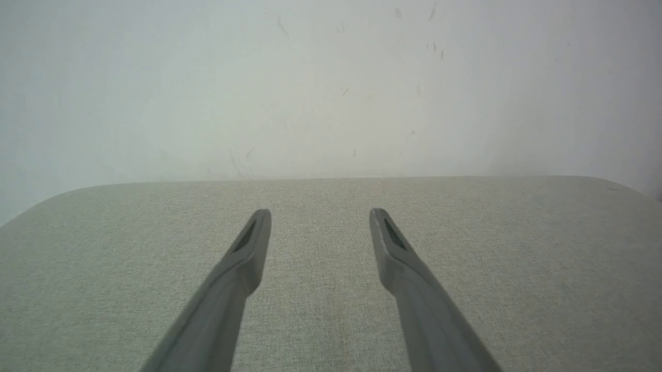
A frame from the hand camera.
### Can you tell how far point x=195, y=228 is from the camera in mm? Tell me briefly.
Judging by eye, point x=195, y=228 is 312 mm from the camera.

### Kindly provide the distance between point x=58, y=209 and point x=473, y=218. Report lengths in mm. Answer in a sentence.
Point x=473, y=218 lies at a distance from point x=58, y=209 of about 578 mm.

### How far does the camera sit from point x=439, y=215 in mm? Tell me briefly.
Looking through the camera, point x=439, y=215 is about 305 mm away.

### Determine the distance from point x=439, y=215 to point x=253, y=124. Report lengths in mm. Tell me briefly.
The Euclidean distance from point x=439, y=215 to point x=253, y=124 measures 397 mm.

### the depth at point x=253, y=124 in mm? Tell me briefly.
In camera coordinates, point x=253, y=124 has a depth of 525 mm.

### What distance is point x=340, y=344 from the camera at in mm? Tell me briefly.
The distance between the lens and point x=340, y=344 is 183 mm.

### Please tell me whether point x=58, y=209 or point x=473, y=218 is farther from the camera. Answer in a sentence.
Of point x=58, y=209 and point x=473, y=218, the one sitting further away is point x=58, y=209.

